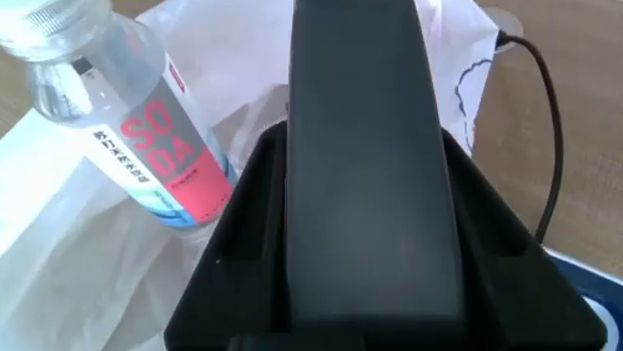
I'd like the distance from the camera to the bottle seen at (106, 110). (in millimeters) about 160 mm
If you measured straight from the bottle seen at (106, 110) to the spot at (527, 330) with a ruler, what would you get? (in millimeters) about 157 mm
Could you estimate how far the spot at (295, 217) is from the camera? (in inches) about 3.1 in
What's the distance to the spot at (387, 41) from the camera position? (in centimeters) about 9.3 cm
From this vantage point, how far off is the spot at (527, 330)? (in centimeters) about 6.5 cm
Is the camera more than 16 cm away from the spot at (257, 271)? no
